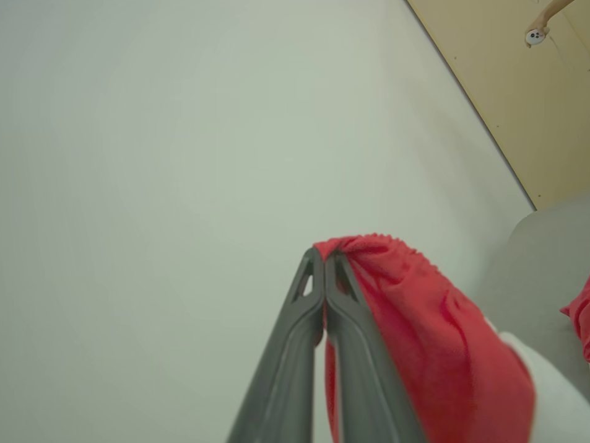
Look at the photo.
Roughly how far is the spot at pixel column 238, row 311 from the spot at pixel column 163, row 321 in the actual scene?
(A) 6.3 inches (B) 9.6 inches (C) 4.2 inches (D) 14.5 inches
A
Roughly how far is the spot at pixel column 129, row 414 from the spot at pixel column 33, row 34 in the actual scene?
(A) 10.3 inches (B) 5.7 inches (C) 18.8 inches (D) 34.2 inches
D
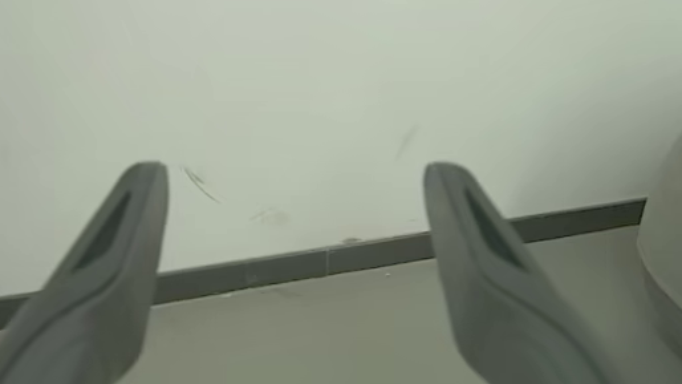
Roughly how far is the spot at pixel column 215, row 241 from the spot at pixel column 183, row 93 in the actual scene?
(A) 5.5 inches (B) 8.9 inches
B
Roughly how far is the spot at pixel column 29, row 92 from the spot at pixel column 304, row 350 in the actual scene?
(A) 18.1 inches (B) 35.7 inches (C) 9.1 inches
A
